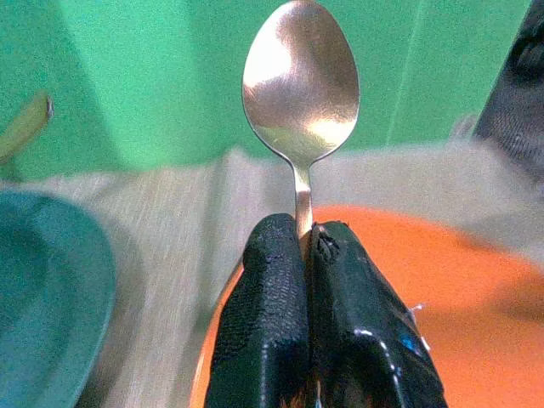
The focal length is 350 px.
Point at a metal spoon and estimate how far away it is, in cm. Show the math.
Position in the image: (299, 93)
Edge pixels: (257, 136), (359, 91)
Span in the image = √((359 − 257)² + (136 − 91)²) = 111 px
Actual span ≈ 4.0 cm
Distance from the camera = focal length × actual span / span in the image = 350 × 4.0 / 111 = 12.6 cm
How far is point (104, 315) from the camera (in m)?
0.18
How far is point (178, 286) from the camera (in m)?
0.22
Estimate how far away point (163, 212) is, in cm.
27.0
